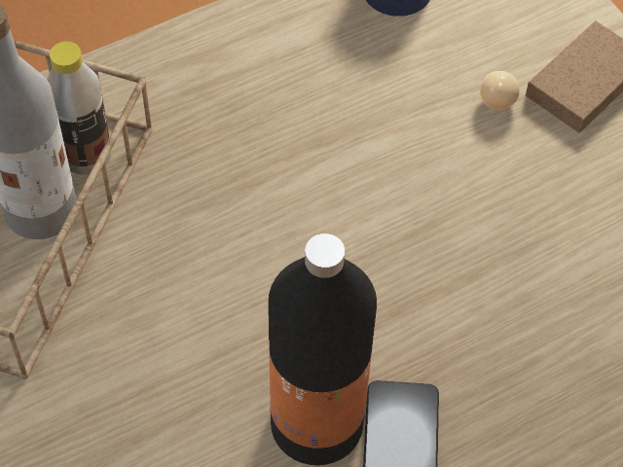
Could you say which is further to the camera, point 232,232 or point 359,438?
point 232,232

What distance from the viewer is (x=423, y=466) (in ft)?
4.263

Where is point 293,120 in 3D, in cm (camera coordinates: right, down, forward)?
(-2.0, -12.3, 152.1)

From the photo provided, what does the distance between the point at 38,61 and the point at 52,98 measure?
1.231 m

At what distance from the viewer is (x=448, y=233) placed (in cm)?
144.7

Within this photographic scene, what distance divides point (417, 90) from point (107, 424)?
0.508 m

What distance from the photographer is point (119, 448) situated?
131.3 cm

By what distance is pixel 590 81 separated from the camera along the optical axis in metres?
1.525

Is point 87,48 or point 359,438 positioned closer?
point 359,438

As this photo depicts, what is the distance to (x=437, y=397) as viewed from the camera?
1.338m

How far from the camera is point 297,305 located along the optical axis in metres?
1.099

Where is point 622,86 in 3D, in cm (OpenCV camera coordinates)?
(34.0, -16.1, 153.4)

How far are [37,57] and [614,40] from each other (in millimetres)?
1253

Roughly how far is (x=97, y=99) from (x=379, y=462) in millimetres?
453

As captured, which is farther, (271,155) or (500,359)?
(271,155)

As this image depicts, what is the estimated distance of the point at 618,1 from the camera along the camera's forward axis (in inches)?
101.90

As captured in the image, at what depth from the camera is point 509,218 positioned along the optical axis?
1.458 meters

